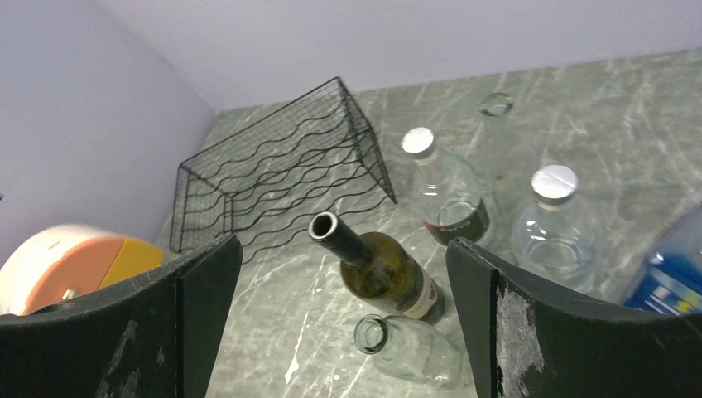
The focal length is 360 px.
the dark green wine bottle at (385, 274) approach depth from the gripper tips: 9.3 centimetres.
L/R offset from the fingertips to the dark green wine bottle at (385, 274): Right 3.3 centimetres.
